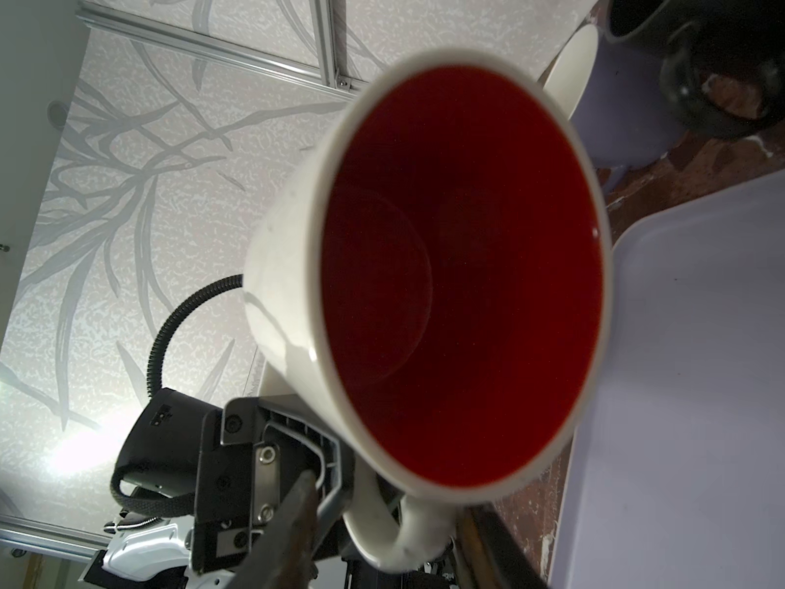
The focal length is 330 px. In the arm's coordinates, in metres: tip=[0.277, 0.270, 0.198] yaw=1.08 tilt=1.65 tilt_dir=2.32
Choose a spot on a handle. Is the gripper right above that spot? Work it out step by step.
Handle: pixel (400, 547)
Spot straight below the gripper: (383, 485)
Error right in the picture ~ -0.002 m
Error up in the picture ~ -0.016 m
Picture right, in the arm's axes = (cos(yaw), sin(yaw)) = (cos(1.08), sin(1.08)) = (0.471, 0.882)
Picture up, in the arm's axes = (-sin(yaw), cos(yaw)) = (-0.882, 0.471)
Move = error right * picture right + error up * picture up = -0.002 * (0.471, 0.882) + (-0.016) * (-0.882, 0.471) = (0.013, -0.009) m
New position = tip + move = (0.277, 0.270) + (0.013, -0.009) = (0.290, 0.261) m
Length of the move = sqrt(0.013**2 + (-0.009)**2) = 0.016 m
Lined up (within 0.02 m)? 0.016 < 0.02, so yes
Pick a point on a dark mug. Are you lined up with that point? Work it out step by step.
Dark mug: pixel (763, 43)
Spot straight below the gripper: (383, 485)
Error right in the picture ~ 0.203 m
Error up in the picture ~ 0.093 m
Picture right, in the arm's axes = (cos(yaw), sin(yaw)) = (cos(1.08), sin(1.08)) = (0.471, 0.882)
Picture up, in the arm's axes = (-sin(yaw), cos(yaw)) = (-0.882, 0.471)
Move = error right * picture right + error up * picture up = 0.203 * (0.471, 0.882) + 0.093 * (-0.882, 0.471) = (0.014, 0.223) m
New position = tip + move = (0.277, 0.270) + (0.014, 0.223) = (0.291, 0.493) m
Length of the move = sqrt(0.014**2 + 0.223**2) = 0.223 m
Lined up (within 0.02 m)? 0.223 >= 0.02, so no
